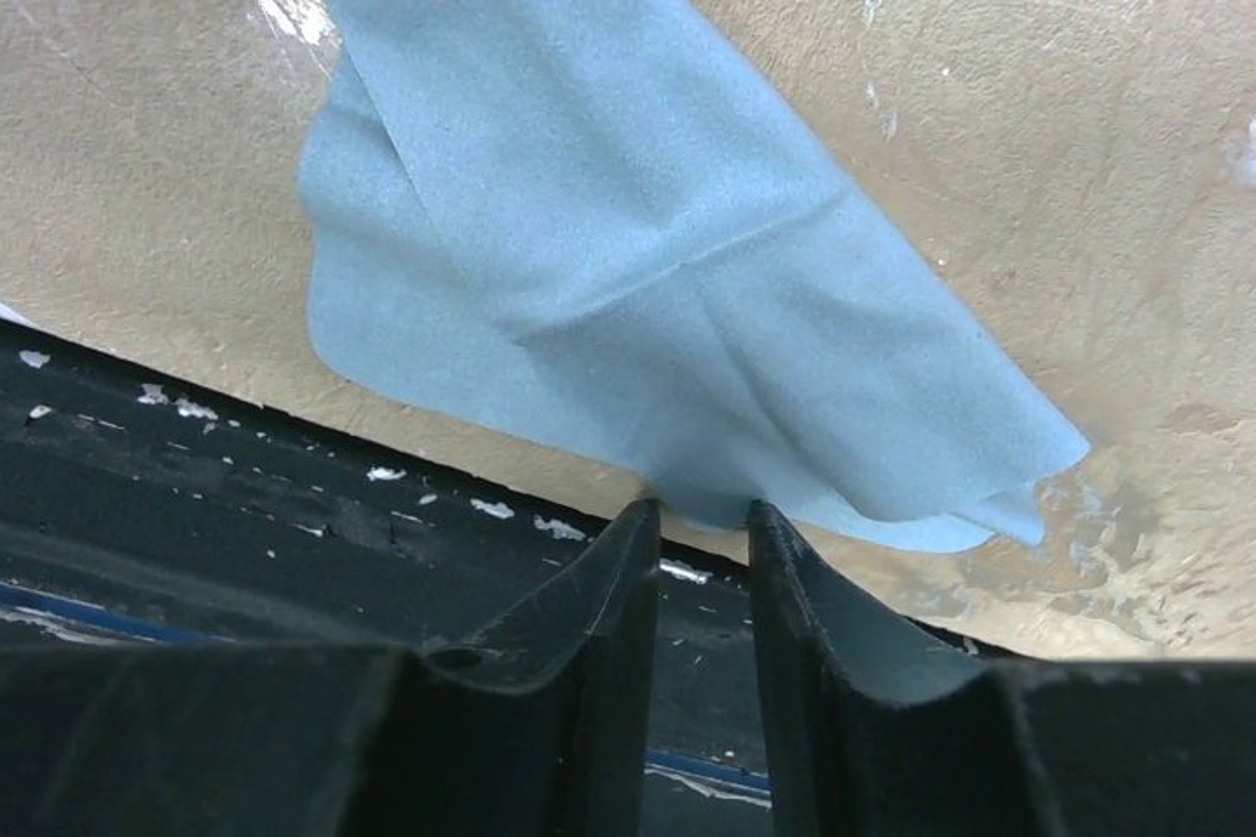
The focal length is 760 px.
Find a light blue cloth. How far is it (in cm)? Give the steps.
Position in the image: (616, 279)
Edges: (322, 111), (1059, 413)
Span in the image = sqrt((1059 - 322)**2 + (413 - 111)**2) = 796 px
Real span ~ 12.6 cm
Distance = focal length * real span / span in the image = 760 * 12.6 / 796 = 12.0 cm
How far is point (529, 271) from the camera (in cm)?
11.3
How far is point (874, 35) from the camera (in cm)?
10.3
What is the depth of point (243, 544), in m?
0.148
